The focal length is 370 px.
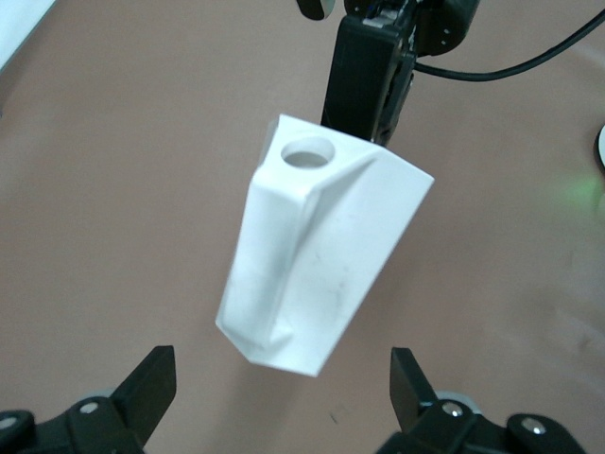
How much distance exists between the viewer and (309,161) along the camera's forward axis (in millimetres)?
209

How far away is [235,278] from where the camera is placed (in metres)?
0.203

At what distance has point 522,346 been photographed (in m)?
0.605

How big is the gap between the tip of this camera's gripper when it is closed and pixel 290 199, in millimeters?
79

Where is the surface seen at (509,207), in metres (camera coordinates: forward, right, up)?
(0.637, 0.358, 0.041)

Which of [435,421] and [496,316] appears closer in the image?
[435,421]

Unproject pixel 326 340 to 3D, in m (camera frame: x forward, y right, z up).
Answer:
(0.236, 0.014, -0.071)

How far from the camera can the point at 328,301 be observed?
0.228m

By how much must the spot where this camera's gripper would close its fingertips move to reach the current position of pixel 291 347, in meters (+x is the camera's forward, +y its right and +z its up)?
(0.067, 0.002, -0.011)

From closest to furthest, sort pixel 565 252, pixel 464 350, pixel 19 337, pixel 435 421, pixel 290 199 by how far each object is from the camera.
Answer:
1. pixel 435 421
2. pixel 290 199
3. pixel 19 337
4. pixel 464 350
5. pixel 565 252

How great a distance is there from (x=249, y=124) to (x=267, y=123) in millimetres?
30

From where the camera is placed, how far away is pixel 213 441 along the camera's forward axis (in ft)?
1.684

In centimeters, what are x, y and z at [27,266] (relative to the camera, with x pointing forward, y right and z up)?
(50.8, -38.9, -4.9)

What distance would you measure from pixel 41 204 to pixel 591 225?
909 mm

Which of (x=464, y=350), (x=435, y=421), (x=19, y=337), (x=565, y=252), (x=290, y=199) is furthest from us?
(x=565, y=252)

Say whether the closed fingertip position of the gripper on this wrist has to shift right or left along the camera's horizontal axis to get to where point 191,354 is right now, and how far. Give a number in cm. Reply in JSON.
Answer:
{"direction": "left", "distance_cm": 15.4}

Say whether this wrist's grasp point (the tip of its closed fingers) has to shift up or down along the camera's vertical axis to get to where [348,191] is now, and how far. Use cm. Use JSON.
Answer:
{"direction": "up", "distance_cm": 8.5}

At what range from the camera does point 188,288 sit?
0.538 meters

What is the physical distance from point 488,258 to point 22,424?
25.49 inches

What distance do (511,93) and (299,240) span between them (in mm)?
667

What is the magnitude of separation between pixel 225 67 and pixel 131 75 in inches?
5.71

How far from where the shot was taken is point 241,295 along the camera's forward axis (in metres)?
0.206

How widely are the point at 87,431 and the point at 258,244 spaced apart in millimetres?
113

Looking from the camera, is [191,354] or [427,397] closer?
[427,397]

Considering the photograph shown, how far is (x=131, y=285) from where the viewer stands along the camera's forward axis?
526 mm

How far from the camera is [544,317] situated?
24.35 inches

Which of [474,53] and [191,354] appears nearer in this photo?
[191,354]
